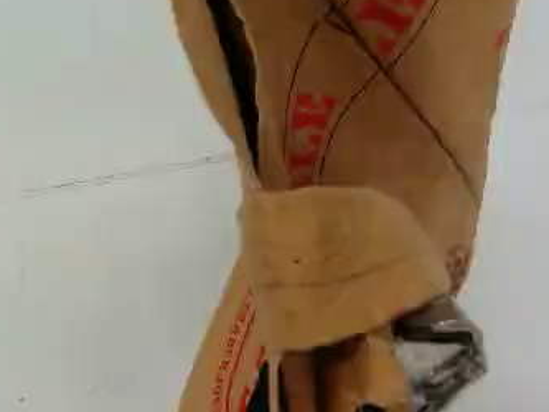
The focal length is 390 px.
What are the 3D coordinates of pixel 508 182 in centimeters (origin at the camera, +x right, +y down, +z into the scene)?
(29.6, -3.1, 48.4)

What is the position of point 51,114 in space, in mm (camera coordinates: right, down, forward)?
(-332, -131, 662)

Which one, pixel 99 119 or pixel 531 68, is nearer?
pixel 531 68

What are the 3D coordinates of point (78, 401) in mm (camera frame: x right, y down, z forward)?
(-308, 304, 593)

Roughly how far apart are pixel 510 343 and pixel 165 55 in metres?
0.617

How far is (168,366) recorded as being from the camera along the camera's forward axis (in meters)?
0.564

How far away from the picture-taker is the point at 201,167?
0.591 m

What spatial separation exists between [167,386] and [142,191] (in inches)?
11.40

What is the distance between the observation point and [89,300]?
0.609 meters

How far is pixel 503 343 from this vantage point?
45.5 cm

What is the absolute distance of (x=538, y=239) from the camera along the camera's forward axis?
0.464m

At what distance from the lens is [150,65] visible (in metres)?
0.630

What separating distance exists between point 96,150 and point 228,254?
0.838 ft

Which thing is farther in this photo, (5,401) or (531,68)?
(5,401)

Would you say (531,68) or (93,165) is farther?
(93,165)

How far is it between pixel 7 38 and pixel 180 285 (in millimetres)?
470

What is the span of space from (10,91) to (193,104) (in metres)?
0.303

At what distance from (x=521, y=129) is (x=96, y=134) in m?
0.590

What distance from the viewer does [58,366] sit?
609 millimetres

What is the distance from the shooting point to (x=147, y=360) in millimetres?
574

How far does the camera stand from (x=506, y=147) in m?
0.491
